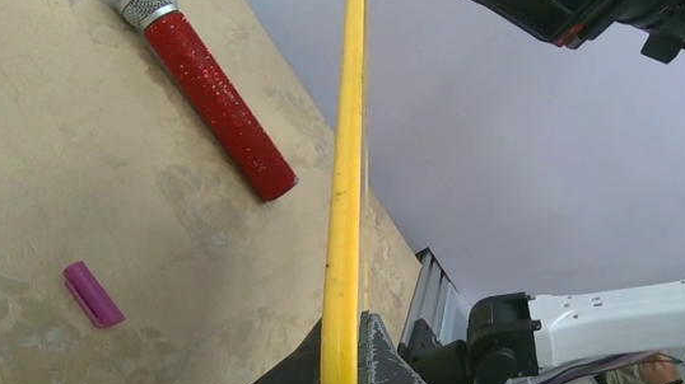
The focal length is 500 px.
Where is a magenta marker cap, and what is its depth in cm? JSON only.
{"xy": [93, 294], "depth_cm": 27.8}
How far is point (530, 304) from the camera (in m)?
0.520
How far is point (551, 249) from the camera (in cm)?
78.4
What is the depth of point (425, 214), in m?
0.798
